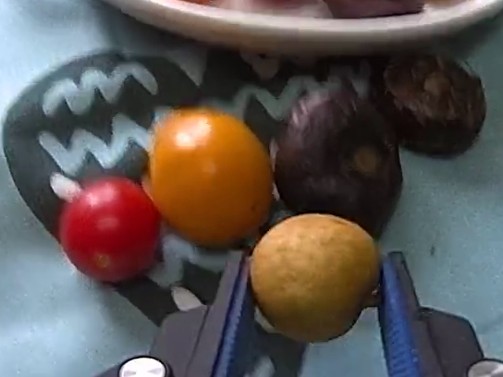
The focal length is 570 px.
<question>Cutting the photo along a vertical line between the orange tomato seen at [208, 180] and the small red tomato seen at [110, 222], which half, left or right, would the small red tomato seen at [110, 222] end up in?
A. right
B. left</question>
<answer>B.</answer>
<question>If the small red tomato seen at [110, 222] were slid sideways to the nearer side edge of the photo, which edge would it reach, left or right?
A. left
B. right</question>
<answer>A.</answer>
